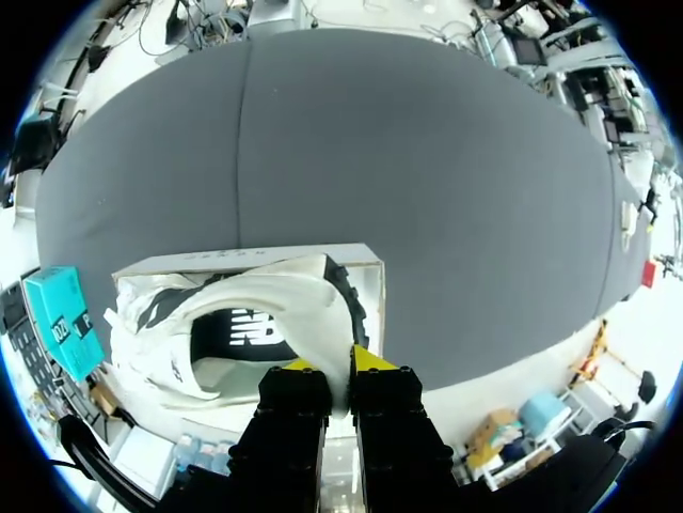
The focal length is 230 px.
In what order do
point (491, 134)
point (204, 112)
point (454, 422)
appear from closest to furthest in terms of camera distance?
point (204, 112), point (491, 134), point (454, 422)

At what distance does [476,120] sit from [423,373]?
0.470m

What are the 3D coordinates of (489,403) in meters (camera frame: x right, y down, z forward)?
(1.464, 1.405, 1.559)

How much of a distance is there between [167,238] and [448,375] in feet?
1.924

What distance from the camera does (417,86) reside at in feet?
0.841

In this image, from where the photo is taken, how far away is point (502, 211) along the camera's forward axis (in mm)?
313

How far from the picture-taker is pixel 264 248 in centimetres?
29.3

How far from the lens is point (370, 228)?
30.7 cm

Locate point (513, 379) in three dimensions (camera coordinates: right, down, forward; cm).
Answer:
(170.6, 116.8, 152.3)

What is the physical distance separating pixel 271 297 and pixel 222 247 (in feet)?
0.775

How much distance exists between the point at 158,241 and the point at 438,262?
0.460 m

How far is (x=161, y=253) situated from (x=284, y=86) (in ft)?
1.081

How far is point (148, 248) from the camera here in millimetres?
285

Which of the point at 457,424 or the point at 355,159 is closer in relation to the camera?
the point at 355,159

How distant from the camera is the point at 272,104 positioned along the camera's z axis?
0.253 meters

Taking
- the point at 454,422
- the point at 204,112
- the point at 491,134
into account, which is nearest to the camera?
the point at 204,112

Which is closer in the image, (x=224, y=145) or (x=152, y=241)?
(x=224, y=145)

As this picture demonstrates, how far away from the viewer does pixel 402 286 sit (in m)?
0.331

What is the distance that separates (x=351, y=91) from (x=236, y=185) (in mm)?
214

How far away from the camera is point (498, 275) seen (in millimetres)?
342

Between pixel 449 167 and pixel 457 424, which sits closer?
pixel 449 167

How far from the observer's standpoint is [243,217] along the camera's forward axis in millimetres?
290

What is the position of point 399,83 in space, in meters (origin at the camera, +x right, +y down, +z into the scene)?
(0.087, -0.270, 0.255)
